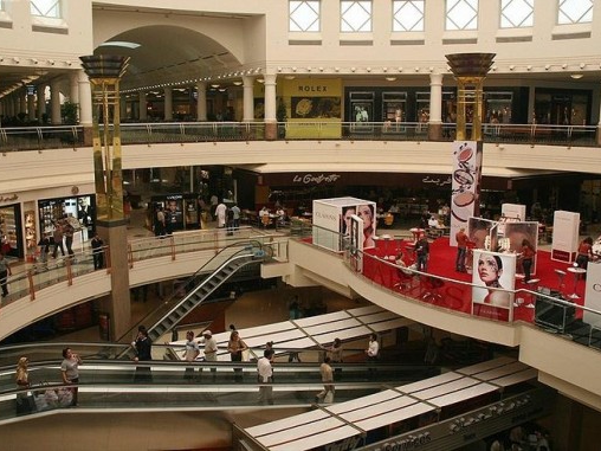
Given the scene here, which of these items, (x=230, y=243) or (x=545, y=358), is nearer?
(x=545, y=358)

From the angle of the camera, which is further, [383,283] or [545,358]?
[383,283]

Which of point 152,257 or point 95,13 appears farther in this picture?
point 95,13

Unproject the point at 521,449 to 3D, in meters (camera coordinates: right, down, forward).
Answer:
(5.39, 5.46, 16.33)

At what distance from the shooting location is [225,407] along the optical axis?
575 inches

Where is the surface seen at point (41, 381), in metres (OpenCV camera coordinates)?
(-5.21, 3.15, 13.13)

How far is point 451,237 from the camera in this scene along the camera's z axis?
22.4 metres

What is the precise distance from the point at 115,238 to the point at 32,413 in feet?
27.1

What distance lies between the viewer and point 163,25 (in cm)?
3072

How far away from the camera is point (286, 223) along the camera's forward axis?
80.1 ft

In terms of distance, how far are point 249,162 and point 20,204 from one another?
1058 cm

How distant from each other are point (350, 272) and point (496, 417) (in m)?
6.07

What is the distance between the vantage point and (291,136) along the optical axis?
99.5ft

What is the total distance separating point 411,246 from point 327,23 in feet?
46.1

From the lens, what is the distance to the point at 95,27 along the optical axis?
1135 inches

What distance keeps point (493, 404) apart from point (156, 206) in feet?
54.8

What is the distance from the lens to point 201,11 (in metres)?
29.3

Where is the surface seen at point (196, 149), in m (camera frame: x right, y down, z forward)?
(-4.48, -3.28, 28.46)

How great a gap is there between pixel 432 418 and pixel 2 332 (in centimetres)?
1070

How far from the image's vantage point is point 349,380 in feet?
53.6

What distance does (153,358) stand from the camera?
53.0ft

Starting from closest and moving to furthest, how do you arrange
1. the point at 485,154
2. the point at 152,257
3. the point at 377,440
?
1. the point at 377,440
2. the point at 152,257
3. the point at 485,154

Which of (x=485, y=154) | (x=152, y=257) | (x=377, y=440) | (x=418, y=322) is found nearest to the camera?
(x=377, y=440)
